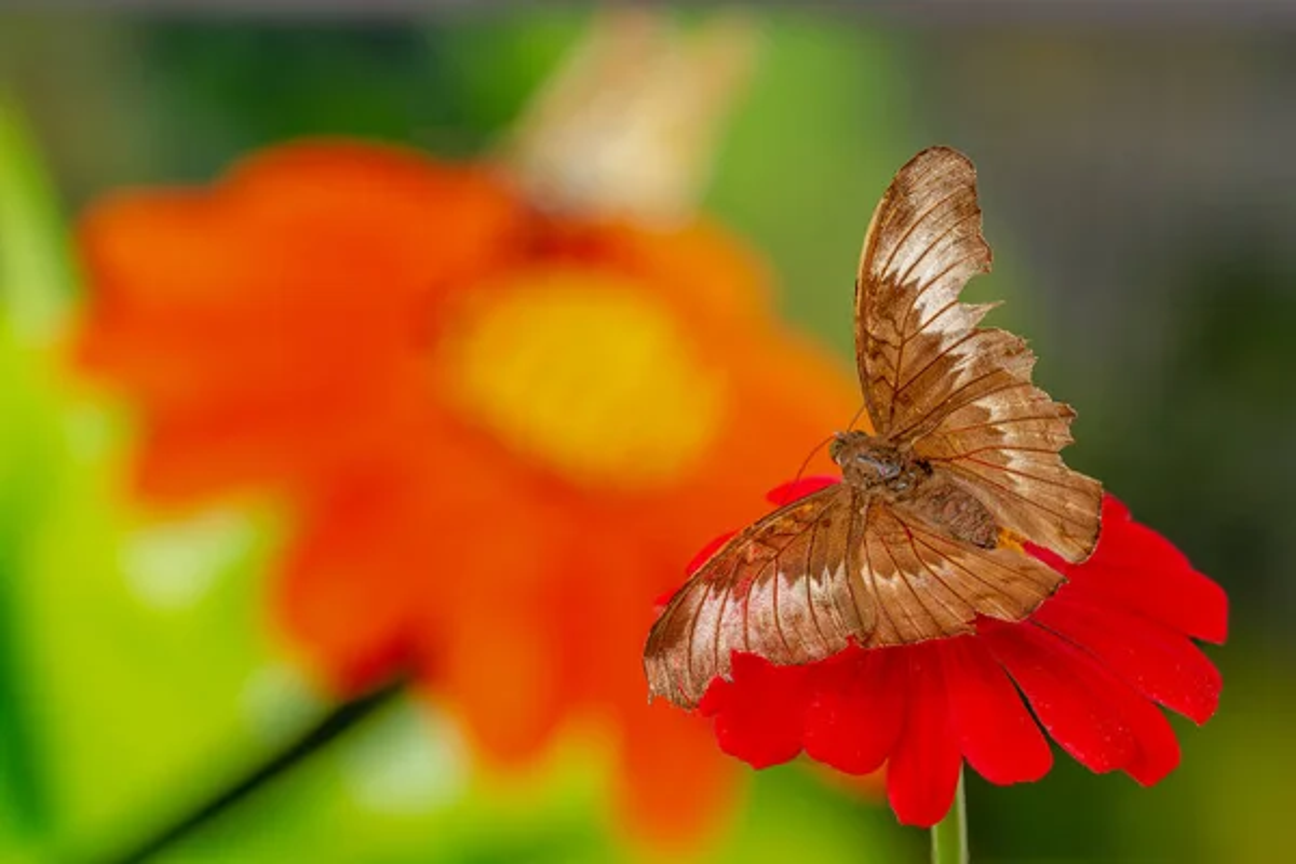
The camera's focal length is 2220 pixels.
The brown butterfly at pixel (x=899, y=476) lies at a distance from the red flower at pixel (x=990, y=679) of about 2.5 centimetres.
From one end to the other, the brown butterfly at pixel (x=899, y=476) is roughly 6.9 centimetres.
